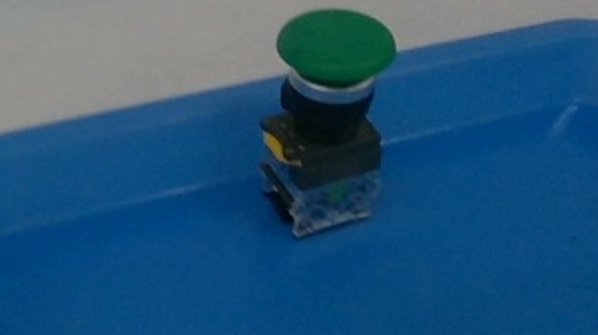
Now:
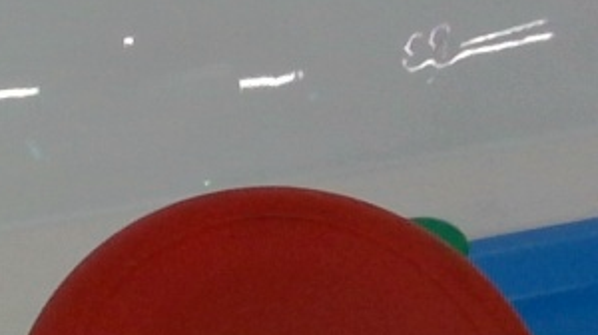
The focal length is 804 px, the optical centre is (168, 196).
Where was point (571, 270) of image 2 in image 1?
[509, 90]
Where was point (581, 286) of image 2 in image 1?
[520, 111]
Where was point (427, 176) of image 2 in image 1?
out of view
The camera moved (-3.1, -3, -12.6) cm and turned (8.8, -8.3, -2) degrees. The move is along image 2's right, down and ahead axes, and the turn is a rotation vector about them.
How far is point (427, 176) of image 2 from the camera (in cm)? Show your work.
Match in image 1: out of view, so can't triangulate
Depth by eye: about 57.2 cm
